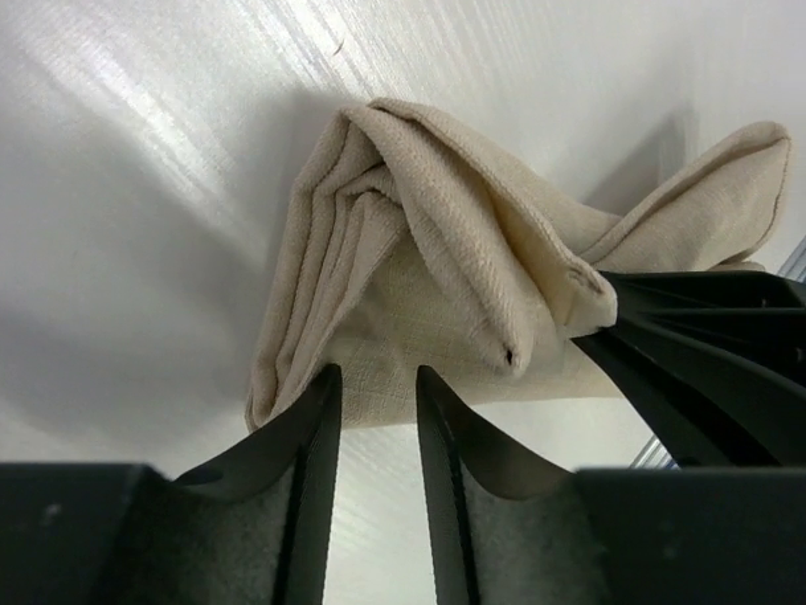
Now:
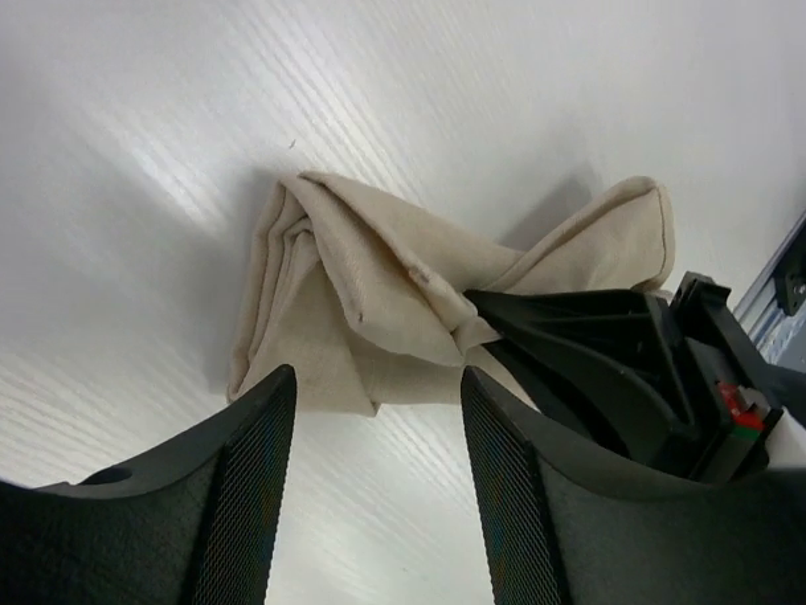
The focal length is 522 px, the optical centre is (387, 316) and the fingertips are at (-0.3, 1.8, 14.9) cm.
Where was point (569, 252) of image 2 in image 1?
[677, 218]
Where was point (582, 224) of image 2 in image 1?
[689, 182]
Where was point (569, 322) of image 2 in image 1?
[691, 314]
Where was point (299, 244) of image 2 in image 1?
[365, 208]
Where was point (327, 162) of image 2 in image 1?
[387, 80]
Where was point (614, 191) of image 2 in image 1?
[733, 140]
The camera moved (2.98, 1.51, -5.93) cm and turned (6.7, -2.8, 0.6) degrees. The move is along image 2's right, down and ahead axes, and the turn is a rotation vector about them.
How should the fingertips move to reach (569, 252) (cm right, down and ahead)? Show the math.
In image 1: (677, 218)
Lens distortion: small
Without the rotation = (677, 218) rotated by (-6.7, 2.8, -0.6) degrees = (706, 275)
Shift in x = 706 - 569 = 137 px
Pixels from centre = 706 - 387 = 319 px
Depth = (focal length · move right - pixels from centre · move ahead) / shift = (522 · 2.98 - 319 · (-5.93)) / 137 = (1555.56 - (-1891.67)) / 137 = 3447.23 / 137 = 25.2 cm
Right of the camera = (x - centre x) · depth / focal length = (569 - 387) · 25.2 / 522 = 8.8 cm
Down from the camera = (y - centre y) · depth / focal length = (252 - 316) · 25.2 / 522 = -3.1 cm
Offset = (right, down, depth) - fingertips = (8.8, -3.1, 25.2) - (-0.3, 1.8, 14.9) = (9.1, -4.9, 10.3) cm
Between the fingers? no
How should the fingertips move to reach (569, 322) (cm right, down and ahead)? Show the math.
In image 1: (691, 314)
Lens distortion: small
Without the rotation = (691, 314) rotated by (-6.7, 2.8, -0.6) degrees = (729, 373)
Shift in x = 729 - 569 = 160 px
Pixels from centre = 729 - 387 = 342 px
Depth = (focal length · move right - pixels from centre · move ahead) / shift = (522 · 2.98 - 342 · (-5.93)) / 160 = (1555.56 - (-2028.06)) / 160 = 3583.62 / 160 = 22.4 cm
Right of the camera = (x - centre x) · depth / focal length = (569 - 387) · 22.4 / 522 = 7.8 cm
Down from the camera = (y - centre y) · depth / focal length = (322 - 316) · 22.4 / 522 = 0.3 cm
Offset = (right, down, depth) - fingertips = (7.8, 0.3, 22.4) - (-0.3, 1.8, 14.9) = (8.1, -1.5, 7.5) cm
Between the fingers? no
